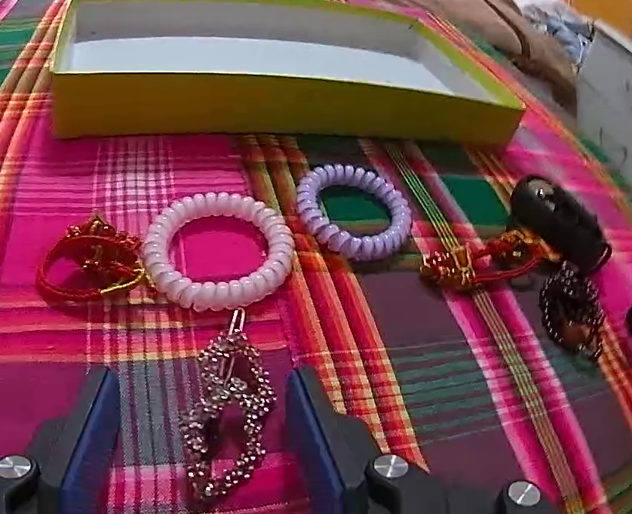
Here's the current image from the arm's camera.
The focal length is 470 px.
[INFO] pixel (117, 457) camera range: 0.105 metres
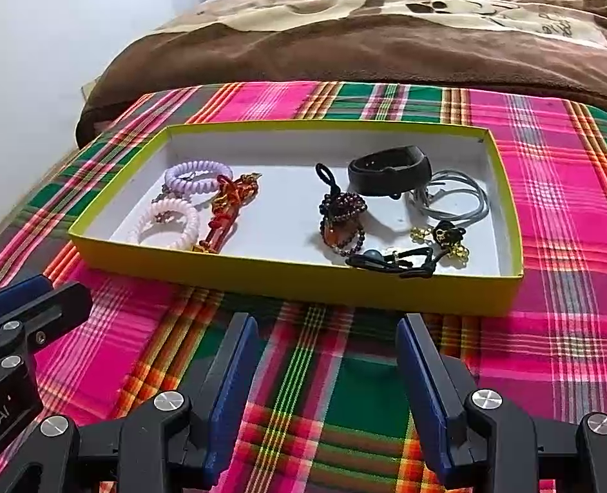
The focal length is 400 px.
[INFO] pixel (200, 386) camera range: 0.087 metres
